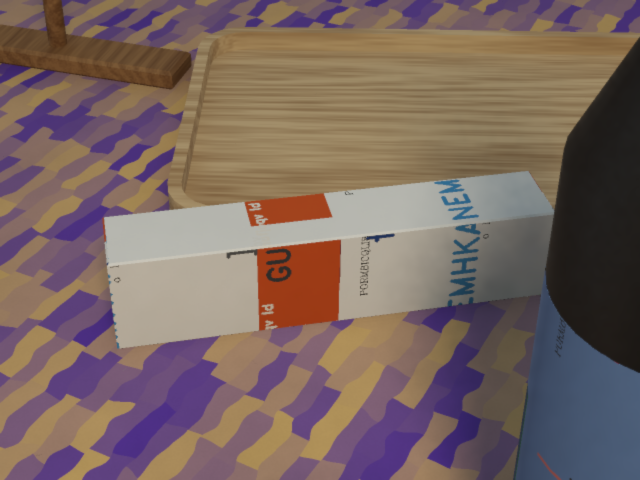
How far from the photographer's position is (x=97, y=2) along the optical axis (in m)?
0.78

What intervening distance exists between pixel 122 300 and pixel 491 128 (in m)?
0.26

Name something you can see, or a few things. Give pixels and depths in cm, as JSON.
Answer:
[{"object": "box", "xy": [325, 257], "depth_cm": 49.5}]

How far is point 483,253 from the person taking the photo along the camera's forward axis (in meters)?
0.51

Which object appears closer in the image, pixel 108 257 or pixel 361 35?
pixel 108 257

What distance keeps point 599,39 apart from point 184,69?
0.25 metres

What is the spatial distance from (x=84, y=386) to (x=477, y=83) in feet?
1.05

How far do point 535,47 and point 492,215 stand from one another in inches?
9.66

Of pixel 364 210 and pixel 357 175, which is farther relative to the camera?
pixel 357 175

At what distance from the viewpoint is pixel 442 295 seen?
521 millimetres

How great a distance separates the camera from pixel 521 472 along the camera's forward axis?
0.33m

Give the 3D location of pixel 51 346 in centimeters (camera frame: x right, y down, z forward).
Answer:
(-11.5, 4.6, 50.3)

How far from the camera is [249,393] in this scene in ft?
1.58

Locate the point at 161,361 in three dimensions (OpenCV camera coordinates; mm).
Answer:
(-67, 51, 496)

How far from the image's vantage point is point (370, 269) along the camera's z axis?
0.50 metres

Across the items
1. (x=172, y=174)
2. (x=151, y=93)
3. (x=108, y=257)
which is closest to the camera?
(x=108, y=257)

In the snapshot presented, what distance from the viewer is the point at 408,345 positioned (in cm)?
50.5

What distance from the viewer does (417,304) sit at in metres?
0.52
